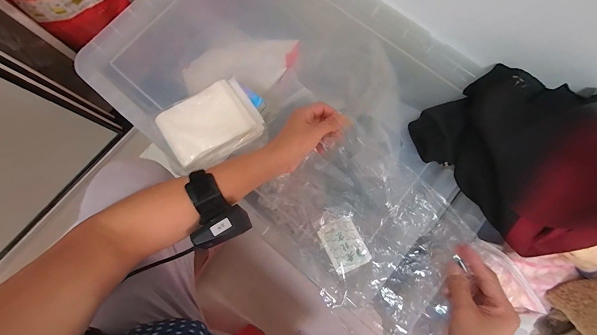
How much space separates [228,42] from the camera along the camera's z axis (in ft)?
1.99

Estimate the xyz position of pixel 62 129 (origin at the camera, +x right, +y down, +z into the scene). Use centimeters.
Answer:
(-57.6, -9.2, 66.8)

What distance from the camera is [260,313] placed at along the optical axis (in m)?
0.79

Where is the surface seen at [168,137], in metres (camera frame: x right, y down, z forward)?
(-0.195, -0.045, 0.410)

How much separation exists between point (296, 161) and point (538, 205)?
325 mm

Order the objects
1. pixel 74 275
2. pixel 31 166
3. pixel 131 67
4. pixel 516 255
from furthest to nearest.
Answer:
pixel 31 166, pixel 131 67, pixel 516 255, pixel 74 275

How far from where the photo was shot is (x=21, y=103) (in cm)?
56.0

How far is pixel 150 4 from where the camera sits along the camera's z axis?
53.6cm

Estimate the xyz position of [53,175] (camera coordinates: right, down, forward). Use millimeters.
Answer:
(-661, 21, 738)

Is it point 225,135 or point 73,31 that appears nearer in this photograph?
point 225,135

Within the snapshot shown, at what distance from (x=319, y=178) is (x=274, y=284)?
49.2 cm

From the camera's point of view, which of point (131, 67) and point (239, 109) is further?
point (131, 67)

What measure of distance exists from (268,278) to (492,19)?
839mm

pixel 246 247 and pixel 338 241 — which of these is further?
pixel 246 247

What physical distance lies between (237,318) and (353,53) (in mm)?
754

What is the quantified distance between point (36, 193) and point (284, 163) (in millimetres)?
771

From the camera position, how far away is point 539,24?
50.2 centimetres

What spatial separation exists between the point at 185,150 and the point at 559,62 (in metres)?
0.64

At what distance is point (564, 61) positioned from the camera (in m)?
0.47

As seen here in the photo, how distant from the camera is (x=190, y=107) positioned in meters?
0.42

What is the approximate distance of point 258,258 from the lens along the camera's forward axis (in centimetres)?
81.4

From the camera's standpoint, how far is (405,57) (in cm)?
52.4

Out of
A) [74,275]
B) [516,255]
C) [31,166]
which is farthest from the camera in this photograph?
[31,166]
